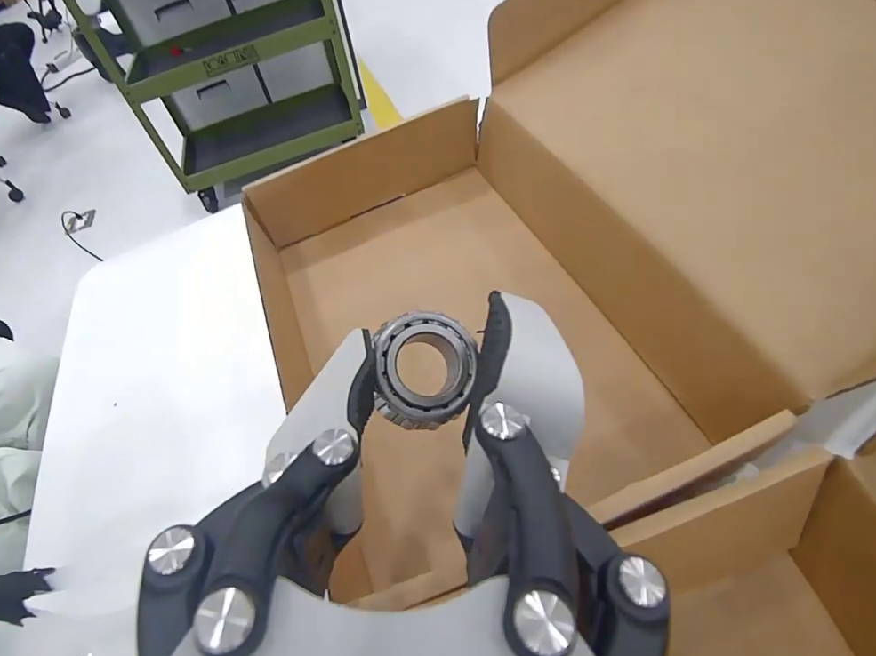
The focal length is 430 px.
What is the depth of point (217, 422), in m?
0.306
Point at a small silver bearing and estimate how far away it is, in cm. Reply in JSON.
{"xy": [407, 407], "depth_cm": 12.4}
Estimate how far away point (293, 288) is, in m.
0.357
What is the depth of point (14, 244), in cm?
164.3
